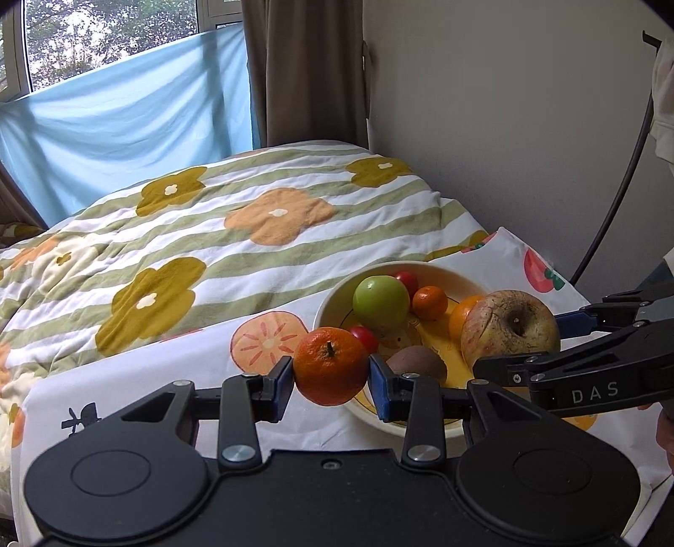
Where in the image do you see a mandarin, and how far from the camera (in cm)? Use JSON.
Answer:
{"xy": [330, 366], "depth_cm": 12.9}

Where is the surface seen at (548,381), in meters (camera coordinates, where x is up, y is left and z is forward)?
(-0.036, -0.087, 0.101)

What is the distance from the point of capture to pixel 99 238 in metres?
0.797

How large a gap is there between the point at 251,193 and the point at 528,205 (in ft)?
2.742

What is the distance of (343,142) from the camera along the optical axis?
127.7 cm

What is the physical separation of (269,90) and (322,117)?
0.292 m

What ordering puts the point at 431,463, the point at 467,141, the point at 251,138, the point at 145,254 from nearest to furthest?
the point at 431,463, the point at 145,254, the point at 467,141, the point at 251,138

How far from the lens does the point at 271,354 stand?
0.984 ft

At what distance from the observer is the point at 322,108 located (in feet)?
4.188

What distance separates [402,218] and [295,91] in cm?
85.4

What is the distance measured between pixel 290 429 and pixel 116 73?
1.522m

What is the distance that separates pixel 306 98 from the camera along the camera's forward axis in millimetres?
1206

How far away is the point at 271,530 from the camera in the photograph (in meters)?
0.041

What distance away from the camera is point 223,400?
0.285ft

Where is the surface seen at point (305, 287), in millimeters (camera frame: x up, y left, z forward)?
(9, 53, 632)

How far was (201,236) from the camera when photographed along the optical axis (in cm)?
75.6

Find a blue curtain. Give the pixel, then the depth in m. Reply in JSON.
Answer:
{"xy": [127, 121], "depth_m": 1.032}

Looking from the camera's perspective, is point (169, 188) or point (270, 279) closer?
point (270, 279)

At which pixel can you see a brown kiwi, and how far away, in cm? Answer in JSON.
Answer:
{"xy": [414, 364], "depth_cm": 24.1}

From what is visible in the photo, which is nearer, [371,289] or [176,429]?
[176,429]
